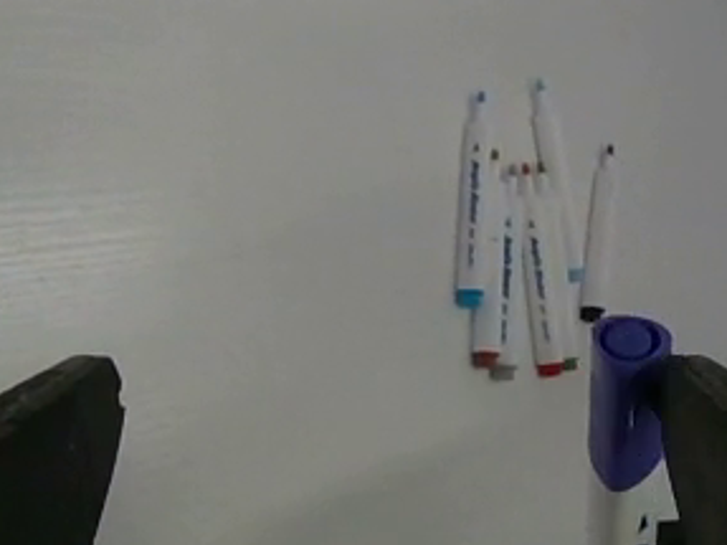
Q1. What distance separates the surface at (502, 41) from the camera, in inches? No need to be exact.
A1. That's 21 in.

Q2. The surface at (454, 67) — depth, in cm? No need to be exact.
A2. It's roughly 49 cm from the lens.

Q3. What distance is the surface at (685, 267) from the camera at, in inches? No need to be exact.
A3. Its depth is about 25 in.

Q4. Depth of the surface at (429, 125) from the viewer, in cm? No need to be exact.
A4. Somewhere near 47 cm.

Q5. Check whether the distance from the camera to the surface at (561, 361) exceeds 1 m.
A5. Nope.

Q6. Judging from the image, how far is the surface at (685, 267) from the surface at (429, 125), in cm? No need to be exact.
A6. 25 cm or so.

